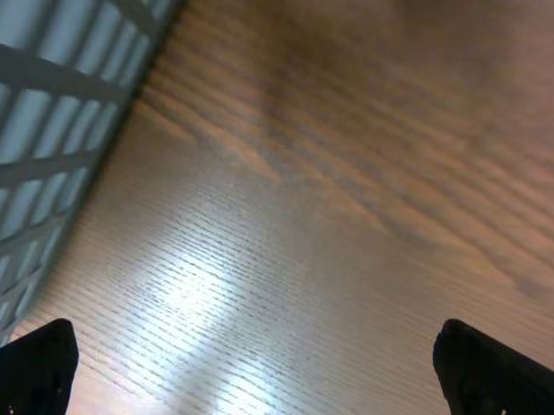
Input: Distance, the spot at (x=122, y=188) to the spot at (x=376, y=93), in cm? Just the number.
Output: 16.9
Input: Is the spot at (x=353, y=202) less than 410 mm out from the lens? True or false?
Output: True.
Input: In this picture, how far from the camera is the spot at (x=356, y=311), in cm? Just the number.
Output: 24.7
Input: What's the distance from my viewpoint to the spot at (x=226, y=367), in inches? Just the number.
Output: 10.0
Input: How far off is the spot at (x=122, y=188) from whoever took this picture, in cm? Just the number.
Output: 23.7
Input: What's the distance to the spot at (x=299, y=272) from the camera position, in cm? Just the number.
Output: 24.4
